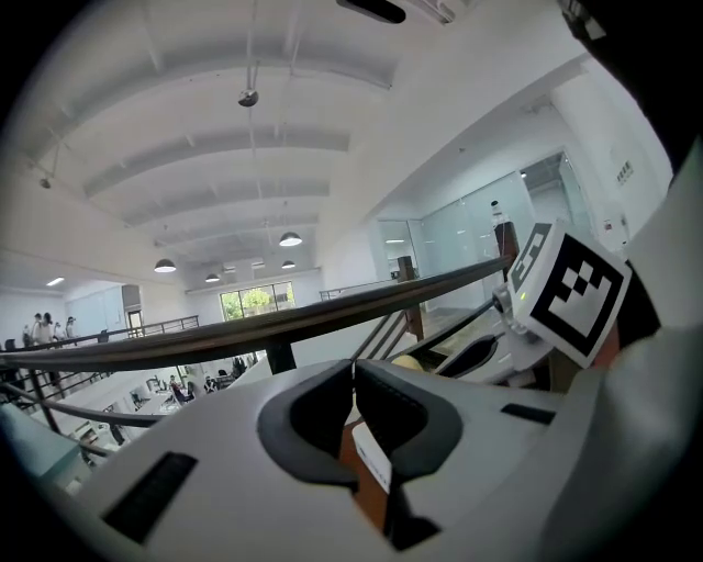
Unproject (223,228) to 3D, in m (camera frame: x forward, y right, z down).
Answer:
(3.976, -3.777, -1.469)

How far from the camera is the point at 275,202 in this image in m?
3.907

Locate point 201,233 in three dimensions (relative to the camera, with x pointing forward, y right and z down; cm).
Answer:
(371.9, -441.8, -134.3)

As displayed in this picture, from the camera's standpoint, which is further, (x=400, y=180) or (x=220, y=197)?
(x=220, y=197)

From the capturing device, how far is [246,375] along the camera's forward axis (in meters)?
1.503

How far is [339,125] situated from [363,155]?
2.399 feet

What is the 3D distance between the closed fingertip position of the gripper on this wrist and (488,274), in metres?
0.958

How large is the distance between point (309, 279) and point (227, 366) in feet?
16.735

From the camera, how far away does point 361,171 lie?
2.579 meters

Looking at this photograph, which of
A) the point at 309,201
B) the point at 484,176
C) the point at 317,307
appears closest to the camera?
the point at 317,307

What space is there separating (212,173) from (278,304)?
4567 millimetres

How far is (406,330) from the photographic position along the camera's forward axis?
2.339 m

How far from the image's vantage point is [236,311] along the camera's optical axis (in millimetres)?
5490

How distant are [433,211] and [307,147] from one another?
306.5 cm

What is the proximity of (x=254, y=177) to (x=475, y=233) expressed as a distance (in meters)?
4.774

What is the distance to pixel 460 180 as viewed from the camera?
2716 mm

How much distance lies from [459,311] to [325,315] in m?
4.018

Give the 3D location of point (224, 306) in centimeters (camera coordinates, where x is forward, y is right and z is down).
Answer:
(533.6, -491.3, 104.4)

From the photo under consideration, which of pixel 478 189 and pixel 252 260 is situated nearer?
pixel 478 189

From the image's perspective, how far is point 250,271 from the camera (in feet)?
17.657

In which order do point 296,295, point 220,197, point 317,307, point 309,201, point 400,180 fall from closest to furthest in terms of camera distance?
1. point 317,307
2. point 400,180
3. point 220,197
4. point 309,201
5. point 296,295

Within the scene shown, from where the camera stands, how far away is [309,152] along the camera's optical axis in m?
2.727

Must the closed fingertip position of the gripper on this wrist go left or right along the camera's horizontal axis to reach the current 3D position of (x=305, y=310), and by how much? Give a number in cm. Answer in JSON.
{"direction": "left", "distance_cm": 12.0}

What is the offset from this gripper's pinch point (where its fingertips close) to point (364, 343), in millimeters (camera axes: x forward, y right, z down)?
(1916, 120, 757)

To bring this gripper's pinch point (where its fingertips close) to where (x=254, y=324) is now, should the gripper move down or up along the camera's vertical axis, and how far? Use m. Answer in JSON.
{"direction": "down", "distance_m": 0.045}

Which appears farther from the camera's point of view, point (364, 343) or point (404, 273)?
point (404, 273)

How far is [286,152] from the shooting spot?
2543 millimetres
